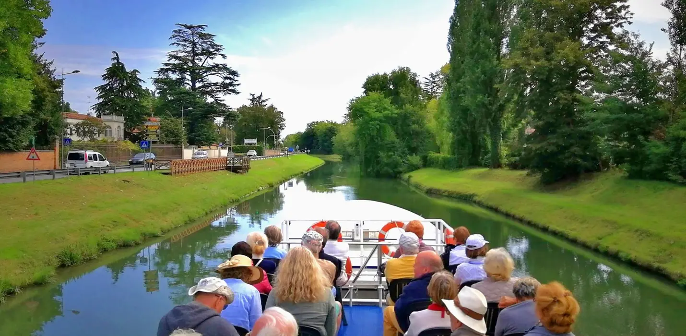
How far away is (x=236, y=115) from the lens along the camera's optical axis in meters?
60.6

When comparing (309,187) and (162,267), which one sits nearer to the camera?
(162,267)

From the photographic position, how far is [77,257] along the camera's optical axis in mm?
14977

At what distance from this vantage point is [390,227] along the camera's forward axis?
33.7ft

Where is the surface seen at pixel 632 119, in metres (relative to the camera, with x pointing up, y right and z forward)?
(2.17, 13.06, 22.77)

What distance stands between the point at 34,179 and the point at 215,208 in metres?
9.13

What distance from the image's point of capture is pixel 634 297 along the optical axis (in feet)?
41.7

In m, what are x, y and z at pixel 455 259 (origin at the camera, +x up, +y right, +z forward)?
(-1.11, 1.37, 6.12)

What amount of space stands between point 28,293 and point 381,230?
8.72 m

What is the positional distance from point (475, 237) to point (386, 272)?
1042 millimetres

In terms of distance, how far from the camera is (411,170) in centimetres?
5781

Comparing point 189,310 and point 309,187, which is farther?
point 309,187

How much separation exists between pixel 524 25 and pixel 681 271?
78.2ft

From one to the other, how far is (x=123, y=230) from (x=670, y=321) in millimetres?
17117

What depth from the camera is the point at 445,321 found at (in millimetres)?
3979

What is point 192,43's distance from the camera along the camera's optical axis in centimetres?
6178

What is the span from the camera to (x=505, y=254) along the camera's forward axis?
14.9 feet

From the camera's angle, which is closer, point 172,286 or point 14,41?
point 172,286

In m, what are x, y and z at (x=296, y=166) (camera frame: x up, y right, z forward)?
(0.25, -6.94, 75.62)

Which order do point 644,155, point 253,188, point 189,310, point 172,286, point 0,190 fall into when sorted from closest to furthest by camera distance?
point 189,310 → point 172,286 → point 0,190 → point 644,155 → point 253,188

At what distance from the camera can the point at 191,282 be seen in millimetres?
13625

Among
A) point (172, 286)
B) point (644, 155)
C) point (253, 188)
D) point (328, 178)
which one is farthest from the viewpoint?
point (328, 178)

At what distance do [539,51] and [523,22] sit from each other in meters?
6.01
